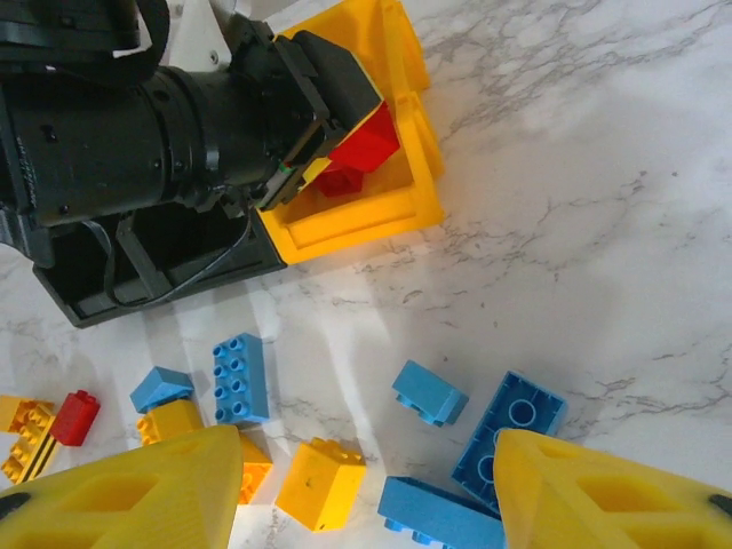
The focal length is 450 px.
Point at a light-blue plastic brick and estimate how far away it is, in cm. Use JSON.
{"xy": [426, 394], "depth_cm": 24.3}
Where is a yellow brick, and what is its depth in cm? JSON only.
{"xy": [324, 479], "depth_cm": 24.9}
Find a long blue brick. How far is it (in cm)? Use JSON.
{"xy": [522, 405], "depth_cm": 23.0}
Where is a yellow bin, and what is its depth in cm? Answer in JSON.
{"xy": [397, 200], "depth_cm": 28.6}
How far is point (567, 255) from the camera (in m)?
0.267
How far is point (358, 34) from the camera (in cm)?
34.8
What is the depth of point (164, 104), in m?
0.178
